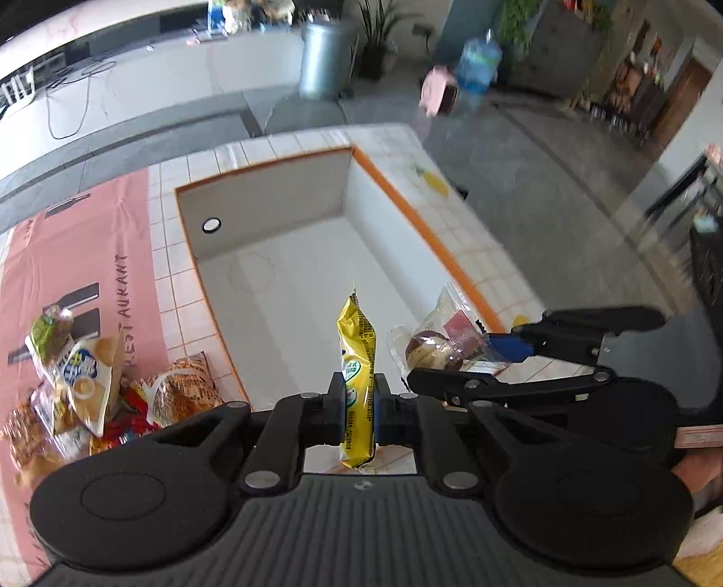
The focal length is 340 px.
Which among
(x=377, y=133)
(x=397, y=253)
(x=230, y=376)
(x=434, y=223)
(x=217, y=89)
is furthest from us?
(x=217, y=89)

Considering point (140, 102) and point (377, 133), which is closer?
point (377, 133)

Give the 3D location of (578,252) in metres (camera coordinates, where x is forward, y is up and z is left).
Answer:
(1.214, 0.215, -0.919)

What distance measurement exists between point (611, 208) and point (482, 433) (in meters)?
2.147

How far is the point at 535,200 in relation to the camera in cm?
133.7

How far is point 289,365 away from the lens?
337 mm

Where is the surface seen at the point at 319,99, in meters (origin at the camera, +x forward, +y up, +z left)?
(1.420, 0.997, 0.215)

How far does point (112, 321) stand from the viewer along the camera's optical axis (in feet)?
1.023

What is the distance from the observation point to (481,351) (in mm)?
191

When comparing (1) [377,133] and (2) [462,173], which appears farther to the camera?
(2) [462,173]

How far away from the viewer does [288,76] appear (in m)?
1.435

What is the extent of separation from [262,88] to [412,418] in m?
1.833

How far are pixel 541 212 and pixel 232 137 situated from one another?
134.3 centimetres

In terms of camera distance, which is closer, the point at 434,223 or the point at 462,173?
the point at 434,223

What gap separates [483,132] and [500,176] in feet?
1.350

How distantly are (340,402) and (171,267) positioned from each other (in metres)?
0.351

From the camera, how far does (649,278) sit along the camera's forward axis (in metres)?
1.293

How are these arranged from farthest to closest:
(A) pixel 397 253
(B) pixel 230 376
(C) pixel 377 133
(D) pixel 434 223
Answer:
(C) pixel 377 133
(D) pixel 434 223
(A) pixel 397 253
(B) pixel 230 376

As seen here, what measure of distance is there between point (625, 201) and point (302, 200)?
2.313 meters

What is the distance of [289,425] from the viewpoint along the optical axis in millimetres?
85

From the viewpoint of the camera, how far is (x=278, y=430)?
8.1 cm

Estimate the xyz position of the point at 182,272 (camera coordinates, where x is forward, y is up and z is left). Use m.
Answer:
(0.366, 0.037, 0.219)

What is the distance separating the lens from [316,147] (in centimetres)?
53.7
